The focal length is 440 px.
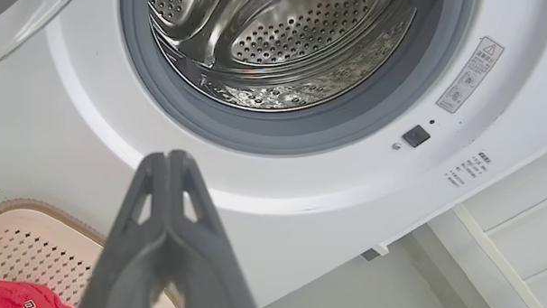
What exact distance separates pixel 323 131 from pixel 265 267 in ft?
0.749

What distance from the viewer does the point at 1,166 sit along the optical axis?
20.50 inches

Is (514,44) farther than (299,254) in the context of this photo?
No

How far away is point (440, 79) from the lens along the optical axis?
514 millimetres

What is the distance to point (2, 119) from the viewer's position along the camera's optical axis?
1.573 ft

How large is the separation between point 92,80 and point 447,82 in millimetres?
389

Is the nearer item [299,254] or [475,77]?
[475,77]

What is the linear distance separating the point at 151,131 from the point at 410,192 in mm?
320

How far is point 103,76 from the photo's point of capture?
0.478 metres

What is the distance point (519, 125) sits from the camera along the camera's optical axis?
529mm

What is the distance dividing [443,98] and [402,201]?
0.444 ft

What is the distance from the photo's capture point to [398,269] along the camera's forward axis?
5.441 ft

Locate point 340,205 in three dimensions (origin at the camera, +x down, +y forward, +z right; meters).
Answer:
(0.064, 0.588, 0.080)

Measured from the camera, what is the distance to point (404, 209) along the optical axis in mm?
594

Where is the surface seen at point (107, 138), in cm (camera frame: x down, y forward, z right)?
(-1.8, 51.1, -19.9)

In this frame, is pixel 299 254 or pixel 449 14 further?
pixel 299 254

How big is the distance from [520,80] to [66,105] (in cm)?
48.3

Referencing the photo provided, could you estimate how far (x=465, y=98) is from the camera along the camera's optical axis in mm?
529

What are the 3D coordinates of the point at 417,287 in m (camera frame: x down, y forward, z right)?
(0.462, 1.685, 0.484)

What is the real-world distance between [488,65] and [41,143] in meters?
0.507

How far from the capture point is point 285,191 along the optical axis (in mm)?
588
